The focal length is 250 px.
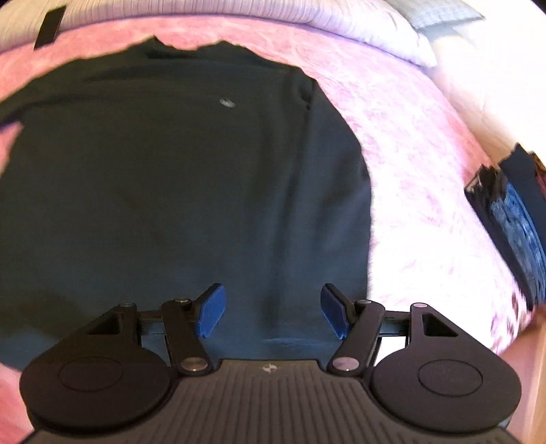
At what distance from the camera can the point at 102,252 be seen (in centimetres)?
21.6

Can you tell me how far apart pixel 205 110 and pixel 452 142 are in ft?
2.300

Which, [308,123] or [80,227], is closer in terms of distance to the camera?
[80,227]

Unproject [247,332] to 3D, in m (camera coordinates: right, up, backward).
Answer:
(-0.020, -0.087, -0.228)

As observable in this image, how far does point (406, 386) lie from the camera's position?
0.154ft

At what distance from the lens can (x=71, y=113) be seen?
26.2cm

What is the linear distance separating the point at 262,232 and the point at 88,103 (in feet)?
1.100

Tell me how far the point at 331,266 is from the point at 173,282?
0.555 feet

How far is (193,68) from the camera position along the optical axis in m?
0.366

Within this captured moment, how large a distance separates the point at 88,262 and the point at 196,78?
13.24 inches

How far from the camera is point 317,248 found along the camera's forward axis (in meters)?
0.287

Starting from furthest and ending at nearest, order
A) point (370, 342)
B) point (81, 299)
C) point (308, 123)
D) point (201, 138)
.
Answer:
point (308, 123)
point (201, 138)
point (81, 299)
point (370, 342)

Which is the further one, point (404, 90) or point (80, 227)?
point (404, 90)

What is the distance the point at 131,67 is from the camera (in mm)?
335

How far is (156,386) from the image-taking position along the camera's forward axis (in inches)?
1.89

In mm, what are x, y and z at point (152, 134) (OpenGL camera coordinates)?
(-151, 136, -288)

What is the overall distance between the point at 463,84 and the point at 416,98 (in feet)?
1.058

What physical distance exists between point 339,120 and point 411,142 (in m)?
0.207

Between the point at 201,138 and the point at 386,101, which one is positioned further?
the point at 386,101

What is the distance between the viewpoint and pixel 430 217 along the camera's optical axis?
38.5cm

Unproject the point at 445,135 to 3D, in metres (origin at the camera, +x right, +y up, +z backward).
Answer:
(0.529, 0.312, -0.585)

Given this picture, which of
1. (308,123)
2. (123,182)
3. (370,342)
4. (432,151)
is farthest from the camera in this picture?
(432,151)

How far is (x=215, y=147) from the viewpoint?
0.307m
